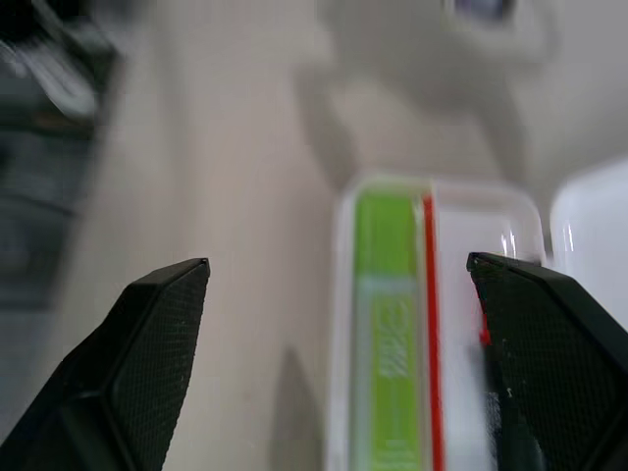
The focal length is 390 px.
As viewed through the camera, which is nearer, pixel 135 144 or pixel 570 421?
pixel 570 421

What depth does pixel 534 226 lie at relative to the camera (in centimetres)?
16.8

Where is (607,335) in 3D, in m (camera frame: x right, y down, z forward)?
(0.048, 0.016, 0.061)

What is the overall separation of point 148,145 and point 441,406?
0.519 feet

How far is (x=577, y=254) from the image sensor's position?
16.8cm

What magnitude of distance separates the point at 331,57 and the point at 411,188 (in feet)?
0.26

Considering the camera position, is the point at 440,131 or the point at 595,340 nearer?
the point at 595,340

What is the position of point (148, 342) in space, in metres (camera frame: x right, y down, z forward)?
(-0.027, 0.018, 0.065)

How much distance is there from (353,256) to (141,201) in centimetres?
8.9

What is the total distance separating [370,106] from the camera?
184 millimetres

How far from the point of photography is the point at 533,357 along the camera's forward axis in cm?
7.4

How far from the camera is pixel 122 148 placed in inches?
6.48

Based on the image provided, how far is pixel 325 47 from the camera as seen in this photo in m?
0.19

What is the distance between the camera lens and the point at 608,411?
5.8cm

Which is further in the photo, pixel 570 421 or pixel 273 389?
pixel 273 389

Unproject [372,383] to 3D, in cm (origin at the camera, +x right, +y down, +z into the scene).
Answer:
(2.3, 5.4, 14.1)

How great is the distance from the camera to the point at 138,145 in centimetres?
16.6

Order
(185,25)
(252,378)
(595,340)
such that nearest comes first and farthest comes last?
(595,340)
(252,378)
(185,25)

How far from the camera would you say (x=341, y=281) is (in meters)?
0.15

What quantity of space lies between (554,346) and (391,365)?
0.270ft

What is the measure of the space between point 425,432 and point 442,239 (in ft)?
0.24

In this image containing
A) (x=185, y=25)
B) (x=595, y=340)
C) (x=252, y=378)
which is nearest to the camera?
(x=595, y=340)

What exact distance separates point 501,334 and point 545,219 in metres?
0.11
